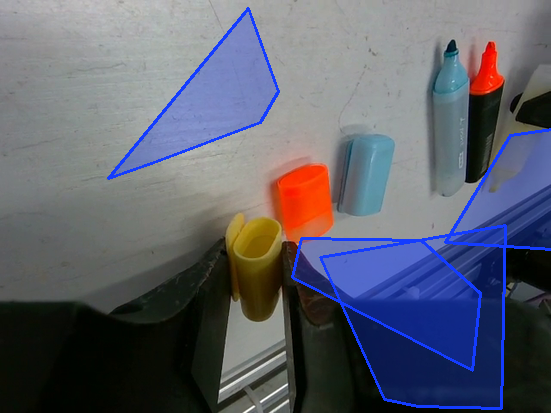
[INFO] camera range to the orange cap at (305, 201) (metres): 0.152
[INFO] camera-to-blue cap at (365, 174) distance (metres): 0.166
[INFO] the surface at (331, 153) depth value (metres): 0.169
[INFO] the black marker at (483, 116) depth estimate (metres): 0.218
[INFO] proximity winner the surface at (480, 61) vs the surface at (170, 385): surface at (170, 385)
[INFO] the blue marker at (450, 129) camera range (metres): 0.205
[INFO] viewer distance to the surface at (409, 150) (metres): 0.208
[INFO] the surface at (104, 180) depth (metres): 0.112
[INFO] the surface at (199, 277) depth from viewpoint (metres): 0.099
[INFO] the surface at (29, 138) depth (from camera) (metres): 0.096
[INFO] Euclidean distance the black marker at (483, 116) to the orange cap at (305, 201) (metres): 0.151
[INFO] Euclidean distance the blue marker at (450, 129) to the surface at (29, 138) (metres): 0.212
